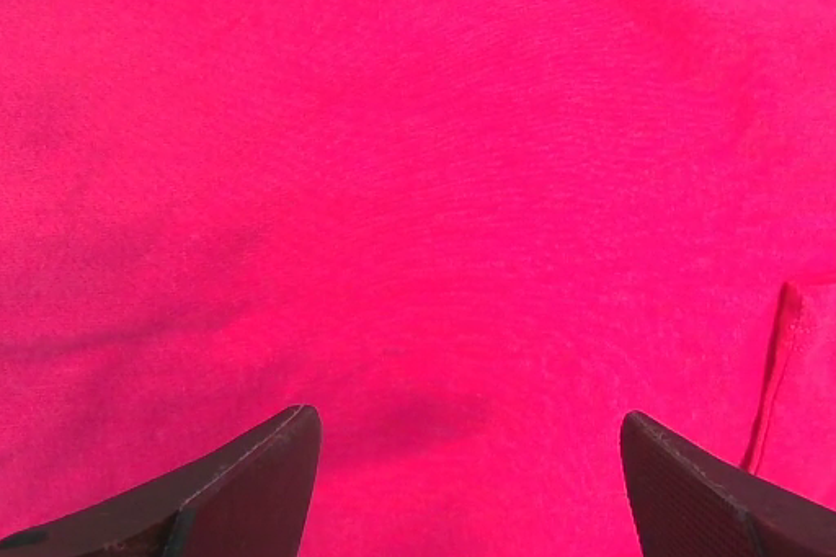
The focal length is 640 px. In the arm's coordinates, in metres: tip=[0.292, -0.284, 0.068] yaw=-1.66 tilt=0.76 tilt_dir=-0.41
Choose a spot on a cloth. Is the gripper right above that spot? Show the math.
Cloth: pixel (474, 203)
Spot straight below the gripper: (424, 384)
Gap right in the image ≈ 0.014 m
Gap up in the image ≈ 0.053 m
Image right, in the arm's axes = (cos(yaw), sin(yaw)) = (cos(-1.66), sin(-1.66)) = (-0.089, -0.996)
Image up, in the arm's axes = (-sin(yaw), cos(yaw)) = (0.996, -0.089)
Move = gap right × image right + gap up × image up = 0.014 × (-0.089, -0.996) + 0.053 × (0.996, -0.089) = (0.052, -0.019) m
Target = tip + move = (0.292, -0.284) + (0.052, -0.019) = (0.344, -0.303) m
Distance to move = √(0.052² + (-0.019)²) = 0.055 m
Lined up (within 0.02 m)? 0.055 ≥ 0.02, so no
